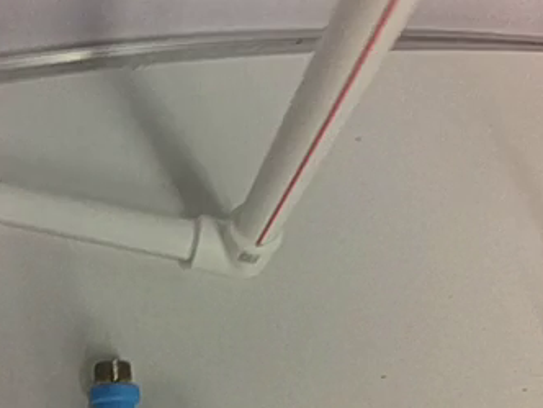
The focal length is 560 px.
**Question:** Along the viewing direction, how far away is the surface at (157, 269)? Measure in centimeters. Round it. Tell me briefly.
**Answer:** About 34 centimetres from the camera.

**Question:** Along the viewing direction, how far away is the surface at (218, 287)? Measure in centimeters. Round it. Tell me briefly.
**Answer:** About 35 centimetres from the camera.

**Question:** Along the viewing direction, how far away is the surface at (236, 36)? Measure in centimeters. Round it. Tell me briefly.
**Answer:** About 50 centimetres from the camera.

